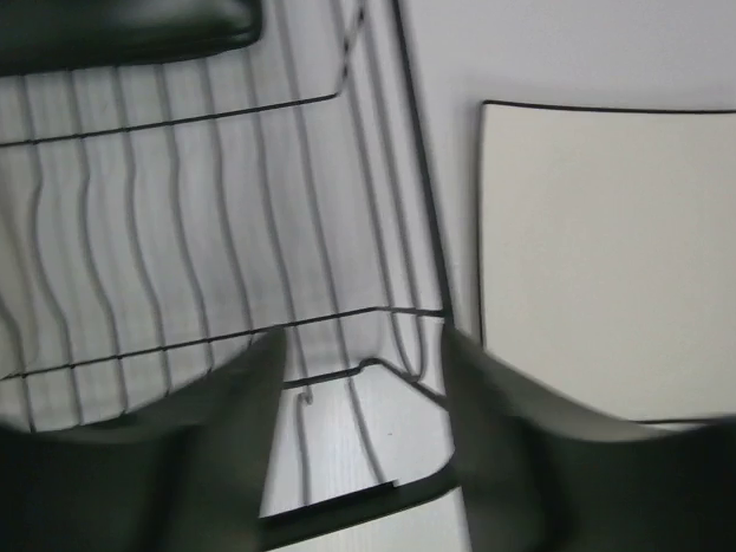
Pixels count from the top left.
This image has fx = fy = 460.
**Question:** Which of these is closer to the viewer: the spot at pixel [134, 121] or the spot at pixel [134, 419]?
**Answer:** spot at pixel [134, 419]

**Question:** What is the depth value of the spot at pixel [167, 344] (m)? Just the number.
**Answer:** 0.286

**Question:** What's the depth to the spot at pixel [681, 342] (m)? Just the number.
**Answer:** 0.319

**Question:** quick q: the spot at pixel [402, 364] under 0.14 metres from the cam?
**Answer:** nope

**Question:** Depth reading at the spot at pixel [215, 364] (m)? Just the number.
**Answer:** 0.289

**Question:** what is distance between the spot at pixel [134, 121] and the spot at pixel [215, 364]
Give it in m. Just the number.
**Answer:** 0.160

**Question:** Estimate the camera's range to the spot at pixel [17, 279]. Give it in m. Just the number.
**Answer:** 0.271

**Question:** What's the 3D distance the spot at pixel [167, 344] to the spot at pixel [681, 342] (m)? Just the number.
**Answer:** 0.343

